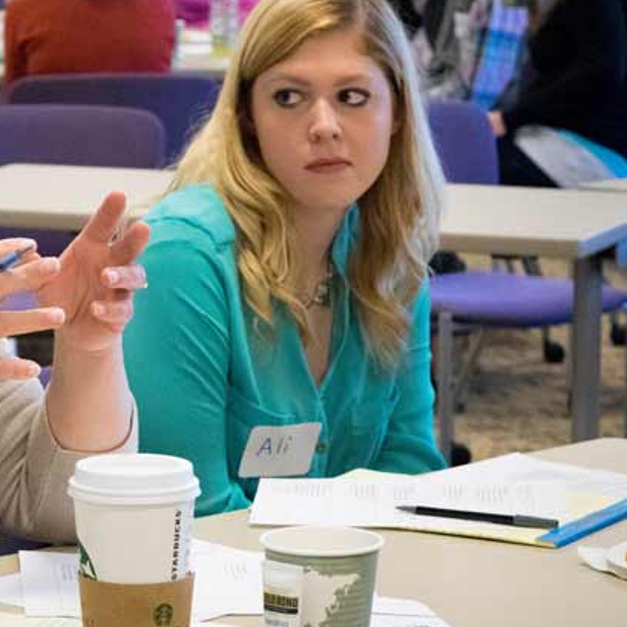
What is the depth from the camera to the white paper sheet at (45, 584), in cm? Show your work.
Edges: (49, 551), (49, 616)
True size across the line of sight ≈ 6.3 cm
Size in the image = 616 − 551 = 65 px
Focal length ≈ 1920 px
Depth = focal length × true size / size in the image = 1920 × 6.3 / 65 = 186.1 cm
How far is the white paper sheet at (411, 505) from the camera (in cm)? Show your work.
Edges: (253, 503), (574, 511)
True size across the line of sight ≈ 35.4 cm
Size in the image = √((574 − 253)² + (511 − 503)²) = 321 px
Depth = focal length × true size / size in the image = 1920 × 35.4 / 321 = 211.7 cm
